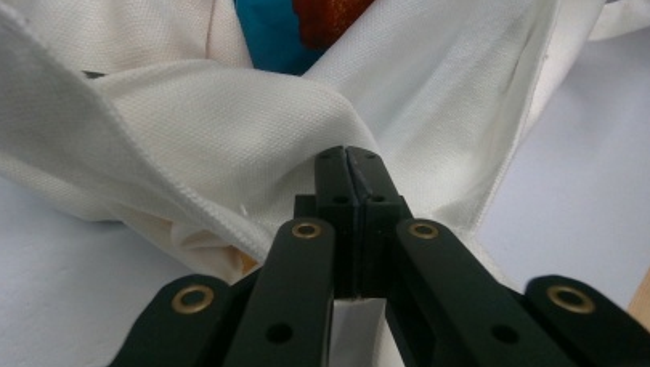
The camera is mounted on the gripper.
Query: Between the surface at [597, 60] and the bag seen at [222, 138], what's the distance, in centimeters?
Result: I get 27.4 centimeters.
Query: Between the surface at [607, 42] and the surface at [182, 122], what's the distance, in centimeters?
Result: I get 30.6 centimeters.
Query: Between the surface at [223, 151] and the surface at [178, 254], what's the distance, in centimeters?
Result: I get 4.0 centimeters.
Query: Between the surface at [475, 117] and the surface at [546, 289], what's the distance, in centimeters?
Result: I get 10.1 centimeters.
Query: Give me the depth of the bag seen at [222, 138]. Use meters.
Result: The camera is 0.096 meters from the bag seen at [222, 138].
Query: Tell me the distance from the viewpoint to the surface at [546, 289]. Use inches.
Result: About 2.4 inches.
